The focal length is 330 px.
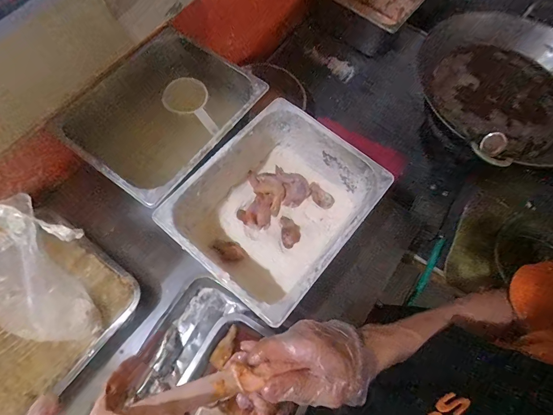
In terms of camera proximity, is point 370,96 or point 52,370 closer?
point 52,370

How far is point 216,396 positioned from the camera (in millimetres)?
273

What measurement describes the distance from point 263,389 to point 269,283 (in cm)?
31.0

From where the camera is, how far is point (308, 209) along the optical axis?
670 mm

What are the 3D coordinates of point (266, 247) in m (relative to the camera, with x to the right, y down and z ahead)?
(-0.019, 0.078, 0.634)

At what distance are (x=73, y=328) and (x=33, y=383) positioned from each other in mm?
111

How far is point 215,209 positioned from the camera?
633 millimetres

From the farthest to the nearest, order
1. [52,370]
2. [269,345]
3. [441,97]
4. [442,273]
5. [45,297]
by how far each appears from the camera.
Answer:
[442,273] → [441,97] → [52,370] → [45,297] → [269,345]

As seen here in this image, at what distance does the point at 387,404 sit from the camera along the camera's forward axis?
39.6 centimetres

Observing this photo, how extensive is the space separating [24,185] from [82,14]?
0.320 meters

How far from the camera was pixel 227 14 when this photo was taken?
2.757 ft

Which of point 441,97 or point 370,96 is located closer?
point 441,97

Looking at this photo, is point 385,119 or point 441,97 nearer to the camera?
point 441,97

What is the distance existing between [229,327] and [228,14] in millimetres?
758

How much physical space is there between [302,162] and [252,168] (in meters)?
0.105

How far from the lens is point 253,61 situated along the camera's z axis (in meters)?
0.923

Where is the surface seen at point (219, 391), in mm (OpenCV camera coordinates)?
(-48, 156, 275)

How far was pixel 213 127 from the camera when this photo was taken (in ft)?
2.167

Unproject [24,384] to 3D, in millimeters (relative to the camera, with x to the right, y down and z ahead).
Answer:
(-387, 273, 502)

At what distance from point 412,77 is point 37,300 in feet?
2.715

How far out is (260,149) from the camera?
25.56 inches

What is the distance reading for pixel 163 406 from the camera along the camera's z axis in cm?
24.7

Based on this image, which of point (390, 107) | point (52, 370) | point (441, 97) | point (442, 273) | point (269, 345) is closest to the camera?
point (269, 345)
